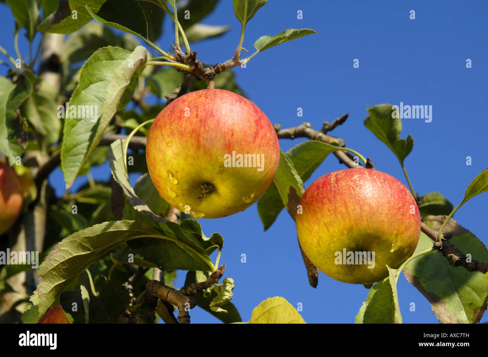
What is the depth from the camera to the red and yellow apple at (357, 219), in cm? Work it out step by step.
Opposite edges: (295, 221), (421, 222)
Real size across the line of sight ≈ 6.6 cm
Size in the image = √((421 − 295)² + (222 − 221)²) = 126 px
Focal length ≈ 1220 px
Distance from the camera = focal length × real size / size in the image = 1220 × 6.6 / 126 = 63.9 cm
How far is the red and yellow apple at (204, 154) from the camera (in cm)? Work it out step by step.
Opposite edges: (145, 153), (280, 153)
Real size across the line of sight ≈ 6.8 cm
Size in the image = 280 − 145 = 135 px
Distance from the camera = focal length × real size / size in the image = 1220 × 6.8 / 135 = 61.5 cm
